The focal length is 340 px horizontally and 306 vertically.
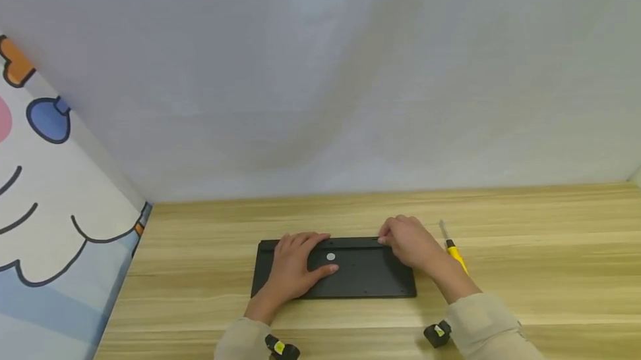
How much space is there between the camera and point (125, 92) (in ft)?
1.838

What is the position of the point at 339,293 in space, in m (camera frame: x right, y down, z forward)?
(0.033, 0.217, 0.564)

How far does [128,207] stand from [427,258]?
0.573m

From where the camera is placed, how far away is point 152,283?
0.613 metres

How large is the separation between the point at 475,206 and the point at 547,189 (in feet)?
0.505

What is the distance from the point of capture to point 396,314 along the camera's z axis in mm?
536

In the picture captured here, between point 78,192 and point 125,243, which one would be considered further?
point 125,243

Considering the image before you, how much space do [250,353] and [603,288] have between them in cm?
56.9

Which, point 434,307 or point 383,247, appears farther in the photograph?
point 383,247

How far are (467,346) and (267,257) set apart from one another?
1.186ft

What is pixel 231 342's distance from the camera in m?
0.422

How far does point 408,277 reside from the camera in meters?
0.572

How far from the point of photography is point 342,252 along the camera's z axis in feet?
2.011

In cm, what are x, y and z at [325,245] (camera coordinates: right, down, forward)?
(1.0, 13.4, 61.3)

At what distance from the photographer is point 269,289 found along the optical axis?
0.514 meters

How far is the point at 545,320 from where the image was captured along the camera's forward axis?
1.662 ft

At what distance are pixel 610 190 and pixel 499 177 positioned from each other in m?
0.219

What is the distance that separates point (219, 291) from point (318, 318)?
0.186 meters

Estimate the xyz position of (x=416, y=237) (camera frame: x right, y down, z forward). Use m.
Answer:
(0.149, 0.100, 0.514)

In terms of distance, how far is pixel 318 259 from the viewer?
613mm
